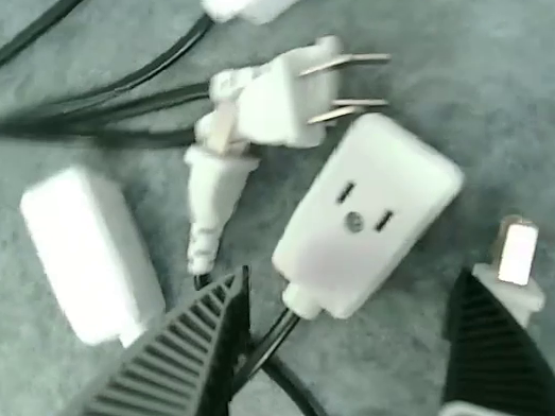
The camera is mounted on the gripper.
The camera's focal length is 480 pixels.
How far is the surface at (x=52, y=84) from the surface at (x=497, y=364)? Around 17.1cm, point to point.
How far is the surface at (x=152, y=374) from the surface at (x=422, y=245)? It comes to 8.3cm.
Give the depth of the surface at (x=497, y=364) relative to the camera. 8.9cm.
